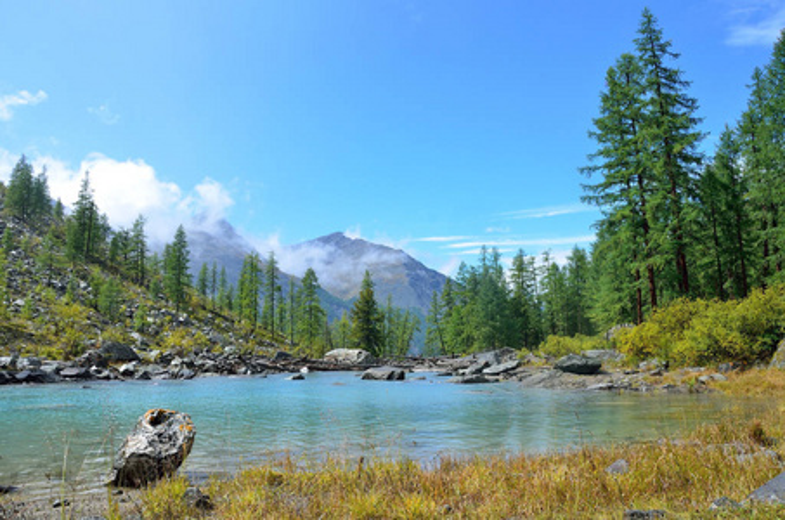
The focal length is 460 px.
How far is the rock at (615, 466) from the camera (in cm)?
630.9
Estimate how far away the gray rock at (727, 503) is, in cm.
419.1
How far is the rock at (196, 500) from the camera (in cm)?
552.7
